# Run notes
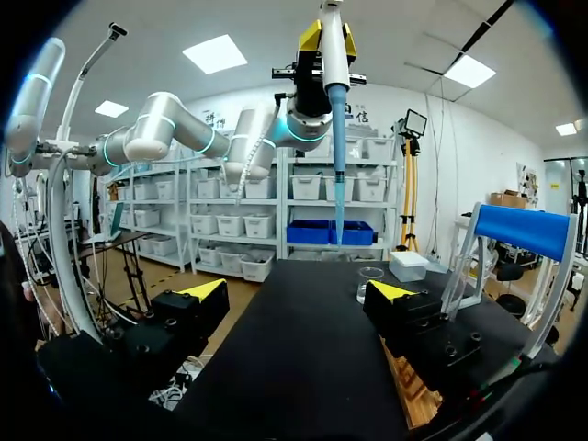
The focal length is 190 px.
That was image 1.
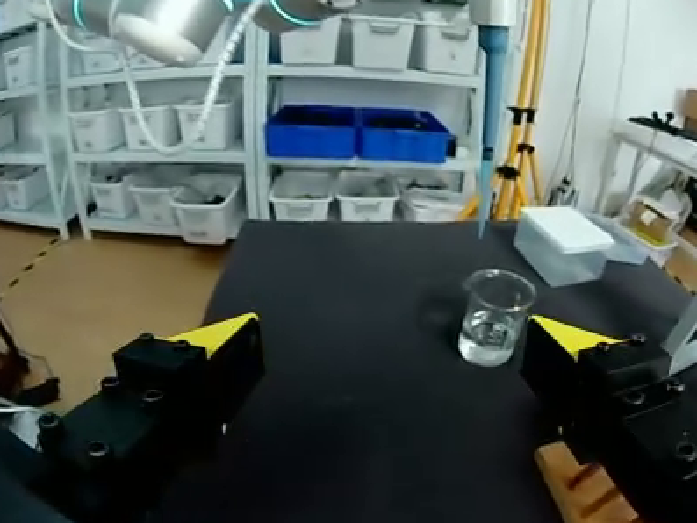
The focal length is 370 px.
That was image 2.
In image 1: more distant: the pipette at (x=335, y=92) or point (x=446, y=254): point (x=446, y=254)
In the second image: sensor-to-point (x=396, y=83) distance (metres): 1.98
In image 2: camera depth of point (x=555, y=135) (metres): 2.17
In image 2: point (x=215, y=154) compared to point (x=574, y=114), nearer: point (x=215, y=154)
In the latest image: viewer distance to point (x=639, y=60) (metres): 1.84
